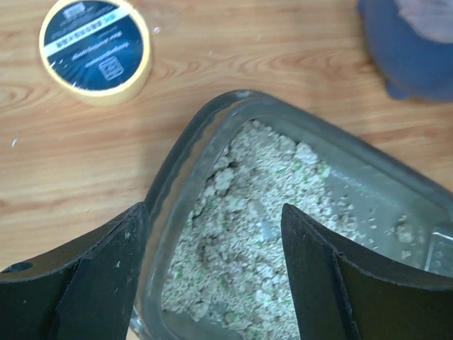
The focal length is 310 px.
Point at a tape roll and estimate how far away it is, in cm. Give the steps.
Location: (93, 37)
Opposite edges: (39, 52), (150, 52)
Apparent size = 150 - 39 = 111 px
True size ≈ 10.5 cm
Distance = focal length * true size / apparent size = 310 * 10.5 / 111 = 29.3 cm
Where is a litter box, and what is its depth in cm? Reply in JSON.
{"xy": [389, 193], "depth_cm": 37.3}
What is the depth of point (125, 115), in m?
0.340
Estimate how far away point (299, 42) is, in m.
0.382
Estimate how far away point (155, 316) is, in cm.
22.4
